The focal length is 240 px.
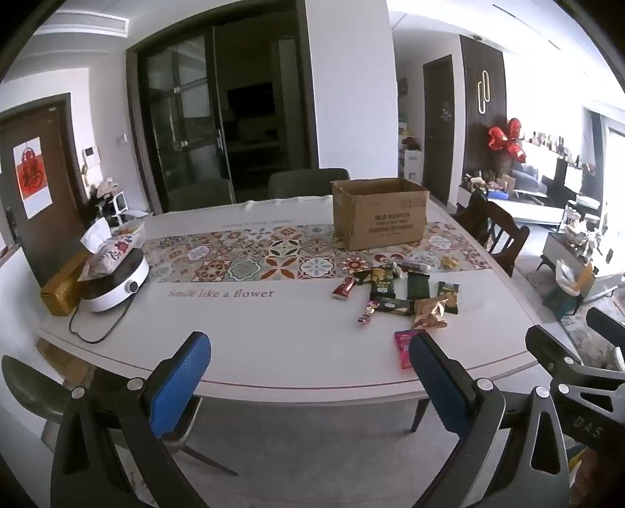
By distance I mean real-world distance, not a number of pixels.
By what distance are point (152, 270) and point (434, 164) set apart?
11.826 feet

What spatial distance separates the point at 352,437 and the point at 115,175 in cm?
265.2

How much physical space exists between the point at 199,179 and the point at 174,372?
2092 millimetres

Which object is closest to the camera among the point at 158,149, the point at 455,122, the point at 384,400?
the point at 384,400

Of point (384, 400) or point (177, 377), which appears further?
point (384, 400)

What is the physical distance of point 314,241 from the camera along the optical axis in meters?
0.67

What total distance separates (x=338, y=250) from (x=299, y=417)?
74.2cm

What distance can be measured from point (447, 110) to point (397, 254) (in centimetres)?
301.3

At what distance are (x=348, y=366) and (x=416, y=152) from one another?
3.86 meters

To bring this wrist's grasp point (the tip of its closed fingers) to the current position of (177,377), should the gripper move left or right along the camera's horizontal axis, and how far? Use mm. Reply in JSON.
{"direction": "left", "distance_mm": 53}

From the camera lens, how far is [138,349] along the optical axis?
0.37m

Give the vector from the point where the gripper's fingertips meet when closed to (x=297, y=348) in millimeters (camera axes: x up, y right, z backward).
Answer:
(-100, -20, -247)

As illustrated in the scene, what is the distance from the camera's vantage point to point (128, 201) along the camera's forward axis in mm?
1746

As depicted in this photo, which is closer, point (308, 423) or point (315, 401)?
point (315, 401)

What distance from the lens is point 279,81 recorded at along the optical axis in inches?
57.35

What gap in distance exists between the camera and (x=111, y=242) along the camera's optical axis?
0.53 m

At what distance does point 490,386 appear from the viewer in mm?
61

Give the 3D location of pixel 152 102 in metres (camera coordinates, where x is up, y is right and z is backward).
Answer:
(1.394, -1.341, -1.360)

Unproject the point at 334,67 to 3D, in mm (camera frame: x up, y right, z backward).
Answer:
(1342, 166, -1209)

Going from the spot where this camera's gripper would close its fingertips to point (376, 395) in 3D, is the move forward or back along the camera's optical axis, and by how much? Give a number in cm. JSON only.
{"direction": "forward", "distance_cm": 16.3}

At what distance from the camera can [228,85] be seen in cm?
143.0

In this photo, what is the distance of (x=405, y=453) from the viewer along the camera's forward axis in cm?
68.2

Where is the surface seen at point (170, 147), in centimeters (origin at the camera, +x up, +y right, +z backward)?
(101.2, -119.1, -163.1)

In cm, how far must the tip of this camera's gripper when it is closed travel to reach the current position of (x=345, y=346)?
26.7

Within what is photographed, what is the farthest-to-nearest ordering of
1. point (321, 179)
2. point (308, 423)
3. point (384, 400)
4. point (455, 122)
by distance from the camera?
point (455, 122) > point (321, 179) > point (308, 423) > point (384, 400)

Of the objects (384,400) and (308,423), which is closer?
(384,400)

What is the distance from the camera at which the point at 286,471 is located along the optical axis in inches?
26.48
